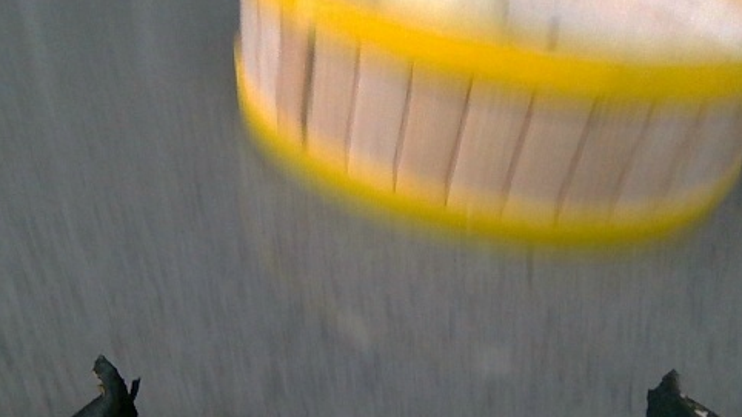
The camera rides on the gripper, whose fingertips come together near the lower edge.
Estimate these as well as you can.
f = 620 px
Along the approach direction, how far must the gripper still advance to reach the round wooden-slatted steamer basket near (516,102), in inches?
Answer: About 3.7 inches.
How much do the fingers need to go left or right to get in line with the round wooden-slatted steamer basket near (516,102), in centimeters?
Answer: Right 4.3 centimeters.
